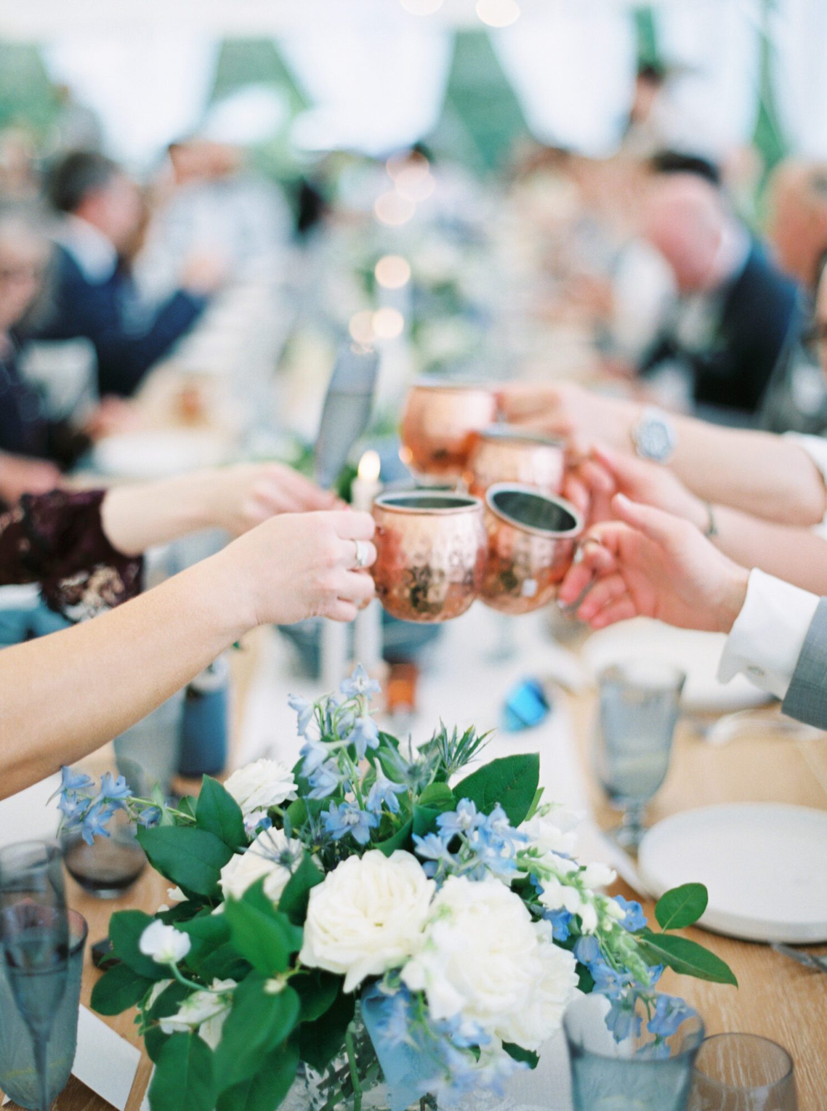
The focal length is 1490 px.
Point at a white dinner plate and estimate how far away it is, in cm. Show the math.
Pixel: (680, 655)
Opposite edges: (598, 631), (769, 697)
Apparent size = √((769 - 598)² + (697 - 631)²) = 183 px
True size ≈ 19.7 cm
Distance from the camera = focal length · true size / apparent size = 1490 · 19.7 / 183 = 160.4 cm
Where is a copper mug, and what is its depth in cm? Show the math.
Pixel: (527, 546)
Opposite edges: (516, 612), (535, 490)
Apparent size = √((535 - 516)² + (612 - 490)²) = 123 px
True size ≈ 9.5 cm
Distance from the camera = focal length · true size / apparent size = 1490 · 9.5 / 123 = 115.1 cm
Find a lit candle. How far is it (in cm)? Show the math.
Pixel: (372, 609)
Opposite edges: (366, 451), (368, 673)
Apparent size = √((368 - 366)² + (673 - 451)²) = 222 px
True size ≈ 20.8 cm
Distance from the camera = focal length · true size / apparent size = 1490 · 20.8 / 222 = 139.6 cm
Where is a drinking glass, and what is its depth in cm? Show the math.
Pixel: (636, 735)
Opposite edges: (625, 846), (645, 660)
Apparent size = √((645 - 625)² + (846 - 660)²) = 187 px
True size ≈ 15.4 cm
Distance from the camera = focal length · true size / apparent size = 1490 · 15.4 / 187 = 122.7 cm
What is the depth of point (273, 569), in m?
1.027
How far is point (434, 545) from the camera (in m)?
1.082
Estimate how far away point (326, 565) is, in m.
1.042
